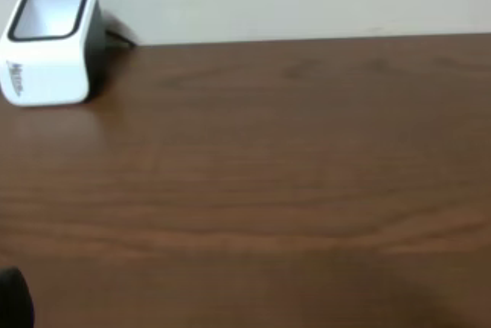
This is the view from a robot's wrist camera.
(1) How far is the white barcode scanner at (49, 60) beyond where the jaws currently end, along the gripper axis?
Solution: 14.9in.
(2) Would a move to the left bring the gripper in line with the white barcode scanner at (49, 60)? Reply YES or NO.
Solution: YES.
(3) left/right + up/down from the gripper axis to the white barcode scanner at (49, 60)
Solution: Left 8.4in, then down 2.8in.
